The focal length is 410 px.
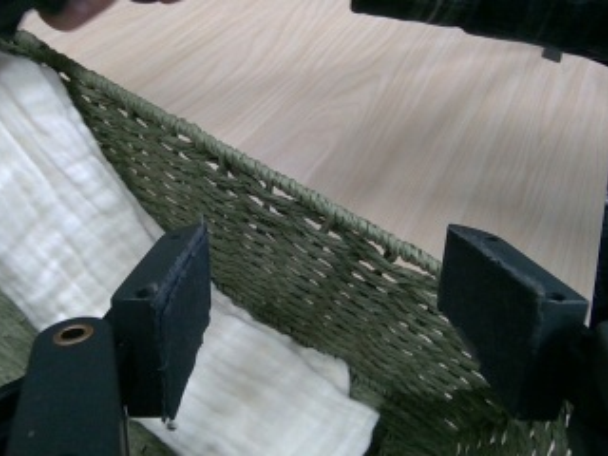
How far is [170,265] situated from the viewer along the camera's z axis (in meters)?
0.077

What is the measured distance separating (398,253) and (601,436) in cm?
9.9

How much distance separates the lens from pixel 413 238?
1.028 ft

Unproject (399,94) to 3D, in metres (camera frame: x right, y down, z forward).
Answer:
(0.096, -0.134, 0.415)

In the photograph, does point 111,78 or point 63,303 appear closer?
point 63,303

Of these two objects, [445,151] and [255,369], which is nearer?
[255,369]

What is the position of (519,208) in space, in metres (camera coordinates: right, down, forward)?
(0.179, -0.017, 0.348)

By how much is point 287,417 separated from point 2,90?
0.660 ft

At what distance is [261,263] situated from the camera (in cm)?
21.0

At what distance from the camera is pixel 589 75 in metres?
0.492

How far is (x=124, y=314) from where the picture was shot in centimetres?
6.7

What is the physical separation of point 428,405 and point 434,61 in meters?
0.378

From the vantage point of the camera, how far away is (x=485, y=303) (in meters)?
0.085

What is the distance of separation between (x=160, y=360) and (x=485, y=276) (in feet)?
0.214

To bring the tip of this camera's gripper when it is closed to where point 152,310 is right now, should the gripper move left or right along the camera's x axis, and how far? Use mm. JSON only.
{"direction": "left", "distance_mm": 31}

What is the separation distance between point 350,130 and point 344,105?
0.035m

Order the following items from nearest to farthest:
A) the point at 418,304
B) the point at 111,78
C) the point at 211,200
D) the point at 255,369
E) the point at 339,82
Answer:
the point at 418,304, the point at 211,200, the point at 255,369, the point at 111,78, the point at 339,82

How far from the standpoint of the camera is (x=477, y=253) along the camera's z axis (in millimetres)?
89

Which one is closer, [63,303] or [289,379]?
[63,303]

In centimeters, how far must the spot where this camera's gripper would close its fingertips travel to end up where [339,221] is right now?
4.9

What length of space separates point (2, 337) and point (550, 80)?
0.560 meters

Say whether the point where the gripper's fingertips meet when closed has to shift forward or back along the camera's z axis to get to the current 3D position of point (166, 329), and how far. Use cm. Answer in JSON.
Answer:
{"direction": "back", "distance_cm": 4.4}

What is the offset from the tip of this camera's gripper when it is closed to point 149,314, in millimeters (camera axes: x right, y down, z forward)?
(-31, 7, -47)

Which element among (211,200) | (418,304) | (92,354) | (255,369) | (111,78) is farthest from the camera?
(111,78)

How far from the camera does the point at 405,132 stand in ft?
1.252

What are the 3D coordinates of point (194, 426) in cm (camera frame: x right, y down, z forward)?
(-5.4, 9.8, 20.2)

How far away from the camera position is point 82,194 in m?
0.191
